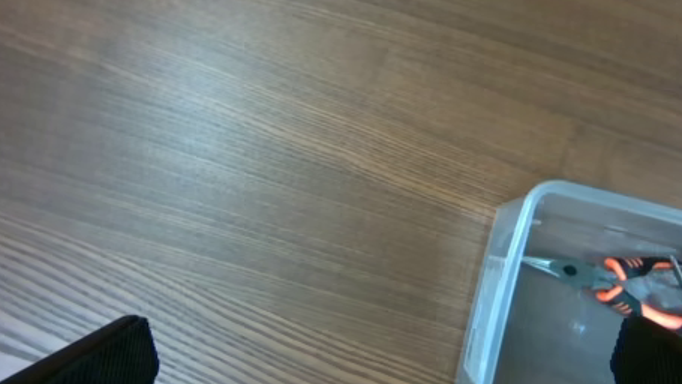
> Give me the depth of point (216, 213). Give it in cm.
Close to 37.7 centimetres.
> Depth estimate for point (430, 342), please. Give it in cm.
That's 36.6 centimetres.
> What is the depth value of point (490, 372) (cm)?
27.4 centimetres or so.
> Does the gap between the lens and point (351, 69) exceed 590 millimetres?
No.
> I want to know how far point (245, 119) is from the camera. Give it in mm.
Approximately 380 millimetres.
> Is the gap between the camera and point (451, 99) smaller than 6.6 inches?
No.
